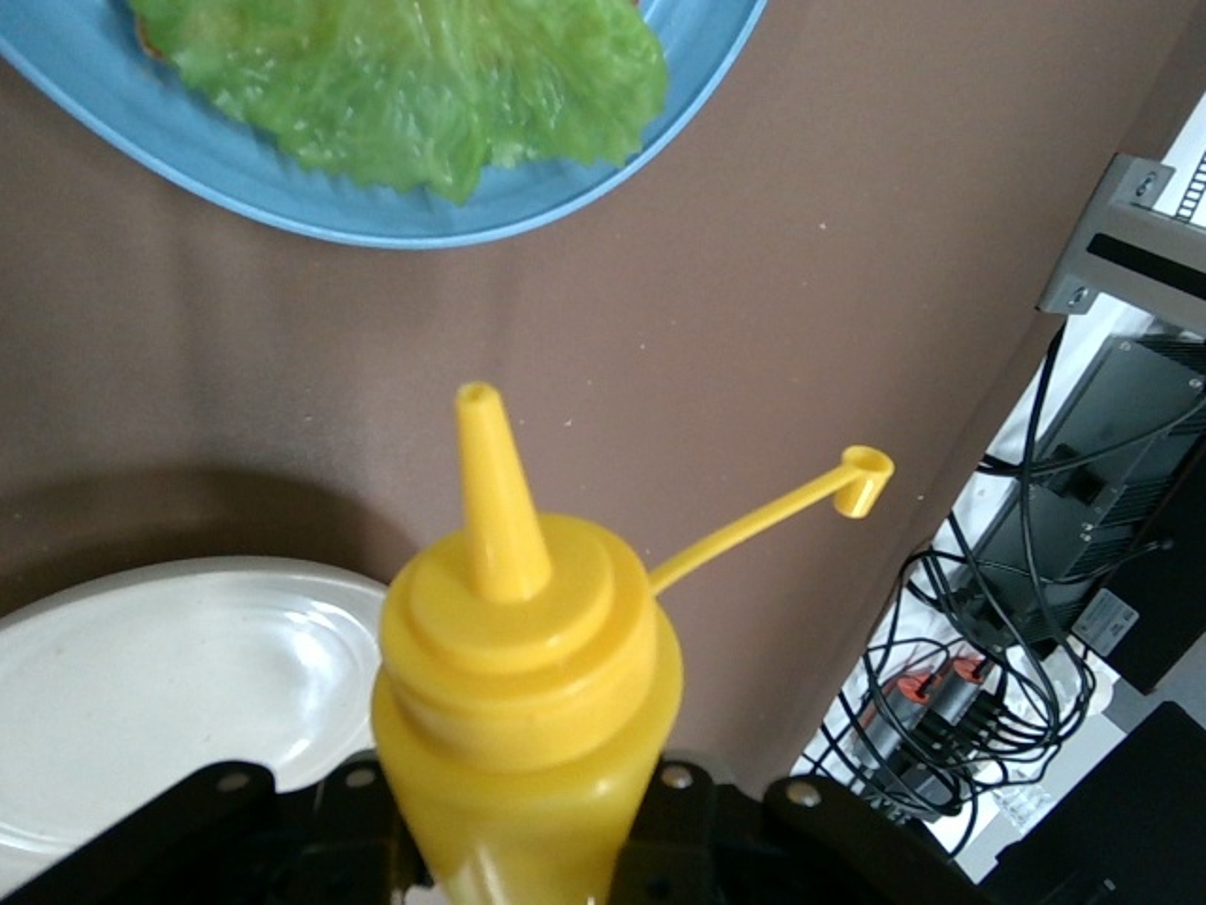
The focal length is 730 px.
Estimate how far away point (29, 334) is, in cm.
19.0
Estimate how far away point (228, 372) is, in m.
0.219
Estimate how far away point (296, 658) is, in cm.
28.9
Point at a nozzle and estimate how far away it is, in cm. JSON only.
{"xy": [494, 472], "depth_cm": 9.6}
